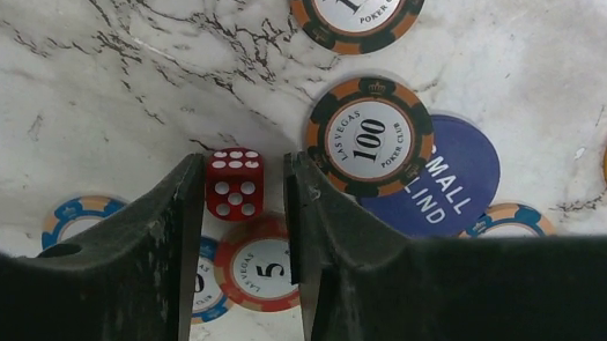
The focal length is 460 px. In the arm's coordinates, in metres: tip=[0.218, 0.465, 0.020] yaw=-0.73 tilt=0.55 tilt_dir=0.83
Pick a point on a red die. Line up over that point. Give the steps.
Red die: at (235, 170)
Where the gripper would land: (250, 163)
Error right in the picture ≈ -0.005 m
Error up in the picture ≈ 0.001 m
Picture right, in the arm's axes = (cos(yaw), sin(yaw)) = (cos(-0.73), sin(-0.73)) = (0.745, -0.667)
Picture up, in the arm's axes = (-sin(yaw), cos(yaw)) = (0.667, 0.745)
Move = error right · picture right + error up · picture up = -0.005 · (0.745, -0.667) + 0.001 · (0.667, 0.745) = (-0.003, 0.004) m
Goal = tip + move = (0.218, 0.465) + (-0.003, 0.004) = (0.215, 0.469) m
Length of the move = √((-0.003)² + 0.004²) = 0.005 m
Lined up to begin with (within 0.02 m)? 0.005 < 0.02, so yes
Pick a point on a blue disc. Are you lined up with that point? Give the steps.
Blue disc: at (456, 186)
Where the gripper would land: (250, 163)
Error right in the picture ≈ 0.070 m
Error up in the picture ≈ -0.011 m
Picture right, in the arm's axes = (cos(yaw), sin(yaw)) = (cos(-0.73), sin(-0.73)) = (0.745, -0.667)
Picture up, in the arm's axes = (-sin(yaw), cos(yaw)) = (0.667, 0.745)
Move = error right · picture right + error up · picture up = 0.070 · (0.745, -0.667) + (-0.011) · (0.667, 0.745) = (0.045, -0.055) m
Goal = tip + move = (0.218, 0.465) + (0.045, -0.055) = (0.263, 0.410) m
Length of the move = √(0.045² + (-0.055)²) = 0.071 m
Lined up (within 0.02 m)? 0.071 ≥ 0.02, so no
